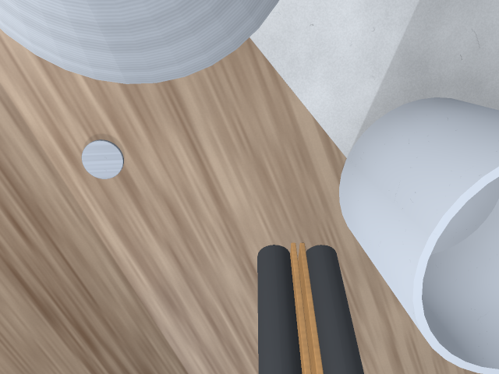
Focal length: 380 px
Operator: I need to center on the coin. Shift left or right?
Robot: left
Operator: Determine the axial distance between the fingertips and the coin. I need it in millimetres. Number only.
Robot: 91
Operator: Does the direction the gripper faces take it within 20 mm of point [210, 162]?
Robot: No.
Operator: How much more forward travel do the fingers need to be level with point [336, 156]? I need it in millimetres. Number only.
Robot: 102
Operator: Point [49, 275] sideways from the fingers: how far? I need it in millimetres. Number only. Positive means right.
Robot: -119
